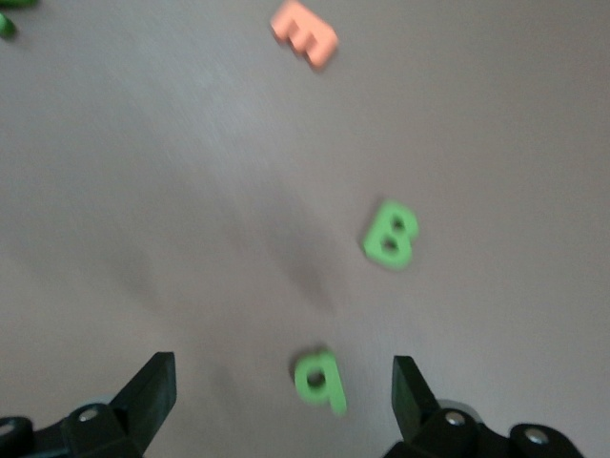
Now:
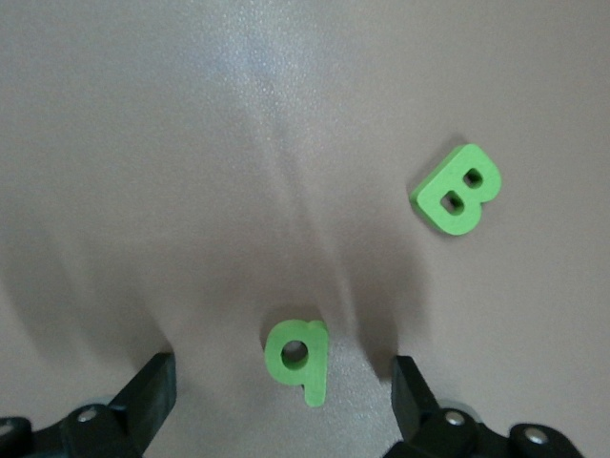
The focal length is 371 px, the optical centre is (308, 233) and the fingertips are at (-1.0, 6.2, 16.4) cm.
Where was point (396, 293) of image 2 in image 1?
[375, 320]
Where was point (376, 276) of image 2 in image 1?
[356, 310]
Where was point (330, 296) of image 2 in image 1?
[328, 330]
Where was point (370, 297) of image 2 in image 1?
[357, 324]
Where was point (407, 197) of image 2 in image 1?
[358, 246]
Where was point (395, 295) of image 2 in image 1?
[375, 322]
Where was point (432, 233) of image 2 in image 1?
[383, 271]
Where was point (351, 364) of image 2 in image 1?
[359, 377]
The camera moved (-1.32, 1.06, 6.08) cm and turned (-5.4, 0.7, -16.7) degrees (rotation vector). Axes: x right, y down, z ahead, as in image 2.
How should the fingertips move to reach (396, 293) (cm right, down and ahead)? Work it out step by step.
Match in image 1: (375, 320)
Lens distortion: small
Without the rotation = (375, 320) rotated by (5.4, -0.7, 16.7) degrees = (347, 299)
Disparity in x = 347 - 396 = -49 px
Pixels from centre = 347 - 308 = 39 px
Depth = (focal length · move right - pixels from centre · move ahead) / disparity = (371 · (-1.32) - 39 · 6.08) / (-49) = (-489.72 - 237.12) / (-49) = -726.84 / (-49) = 14.8 cm
Right of the camera = (x - centre x) · depth / focal length = (396 - 308) · 14.8 / 371 = 3.5 cm
Down from the camera = (y - centre y) · depth / focal length = (293 - 233) · 14.8 / 371 = 2.4 cm
Offset = (right, down, depth) - fingertips = (3.5, 2.4, 14.8) - (-1.0, 6.2, 16.4) = (4.5, -3.8, -1.6) cm
Is that point where the fingertips would close? no
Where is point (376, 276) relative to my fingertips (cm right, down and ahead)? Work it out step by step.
Match in image 1: (356, 310)
Lens distortion: small
Without the rotation = (356, 310) rotated by (5.4, -0.7, 16.7) degrees = (332, 284)
Disparity in x = 332 - 376 = -44 px
Pixels from centre = 332 - 308 = 24 px
Depth = (focal length · move right - pixels from centre · move ahead) / disparity = (371 · (-1.32) - 24 · 6.08) / (-44) = (-489.72 - 145.92) / (-44) = -635.64 / (-44) = 14.4 cm
Right of the camera = (x - centre x) · depth / focal length = (376 - 308) · 14.4 / 371 = 2.6 cm
Down from the camera = (y - centre y) · depth / focal length = (276 - 233) · 14.4 / 371 = 1.7 cm
Offset = (right, down, depth) - fingertips = (2.6, 1.7, 14.4) - (-1.0, 6.2, 16.4) = (3.6, -4.5, -2.0) cm
Is that point where the fingertips would close? no
